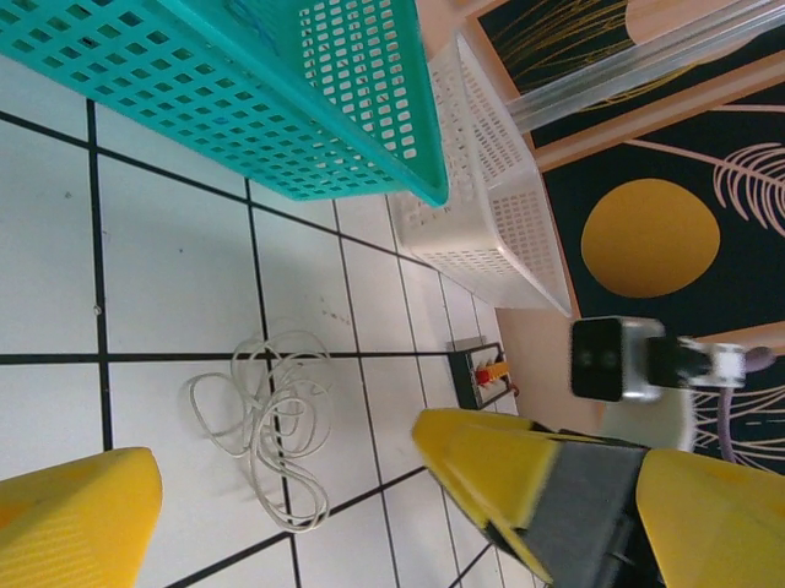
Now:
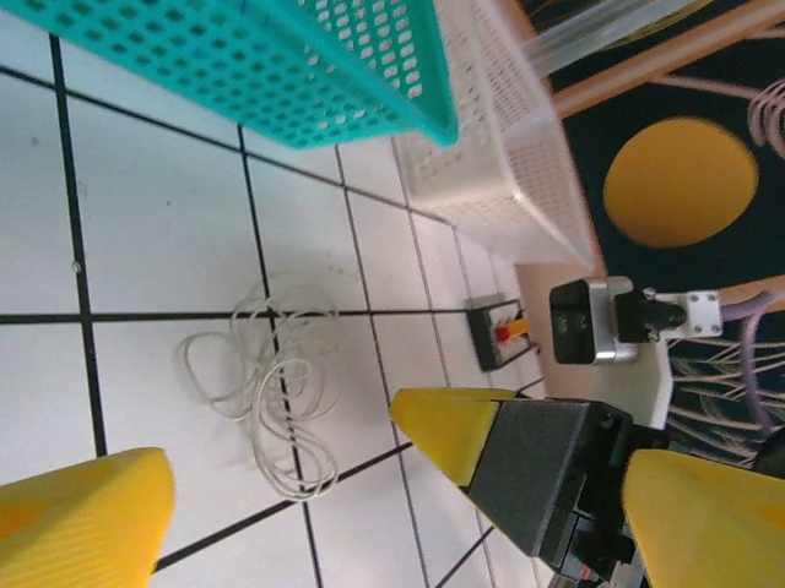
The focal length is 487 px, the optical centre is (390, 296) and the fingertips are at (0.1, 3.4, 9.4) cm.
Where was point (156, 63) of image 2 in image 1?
[167, 118]
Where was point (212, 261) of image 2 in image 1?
[218, 305]
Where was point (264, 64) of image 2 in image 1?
[271, 126]
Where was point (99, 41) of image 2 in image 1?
[111, 95]
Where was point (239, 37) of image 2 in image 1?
[246, 100]
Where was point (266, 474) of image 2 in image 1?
[261, 508]
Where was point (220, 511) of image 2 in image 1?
[217, 542]
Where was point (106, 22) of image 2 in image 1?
[118, 80]
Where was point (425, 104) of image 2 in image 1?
[418, 168]
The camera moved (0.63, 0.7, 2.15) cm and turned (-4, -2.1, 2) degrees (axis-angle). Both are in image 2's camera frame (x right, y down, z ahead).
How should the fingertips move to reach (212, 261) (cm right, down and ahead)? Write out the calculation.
Match in image 1: (218, 305)
Lens distortion: small
Without the rotation = (218, 305) rotated by (4, 2.1, -2) degrees = (238, 277)
Shift in x = 238 − 212 = 26 px
Pixels from centre = 238 − 390 = -152 px
Depth = (focal length × move right − pixels from centre × move ahead) ÷ shift = (487 × 0.63 − (-152) × 2.15) ÷ 26 = (306.81 − (-326.8)) ÷ 26 = 633.61 ÷ 26 = 24.4 cm
Right of the camera = (x − centre x) × depth ÷ focal length = (212 − 390) × 24.4 ÷ 487 = -8.9 cm
Down from the camera = (y − centre y) × depth ÷ focal length = (261 − 296) × 24.4 ÷ 487 = -1.8 cm
From the fingertips = (right, down, depth) − fingertips = (-8.9, -1.8, 24.4) − (0.1, 3.4, 9.4) = (-9.0, -5.2, 15.0) cm
Would the fingertips close on that exact spot? no
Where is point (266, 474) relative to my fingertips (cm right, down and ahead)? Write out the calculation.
Match in image 1: (261, 508)
Lens distortion: small
Without the rotation = (261, 508) rotated by (4, 2.1, -2) degrees = (290, 471)
Shift in x = 290 − 266 = 24 px
Pixels from centre = 290 − 390 = -100 px
Depth = (focal length × move right − pixels from centre × move ahead) ÷ shift = (487 × 0.63 − (-100) × 2.15) ÷ 24 = (306.81 − (-215)) ÷ 24 = 521.81 ÷ 24 = 21.7 cm
Right of the camera = (x − centre x) × depth ÷ focal length = (266 − 390) × 21.7 ÷ 487 = -5.5 cm
Down from the camera = (y − centre y) × depth ÷ focal length = (474 − 296) × 21.7 ÷ 487 = 7.9 cm
From the fingertips = (right, down, depth) − fingertips = (-5.5, 7.9, 21.7) − (0.1, 3.4, 9.4) = (-5.6, 4.5, 12.3) cm
Would the fingertips close on that exact spot? no
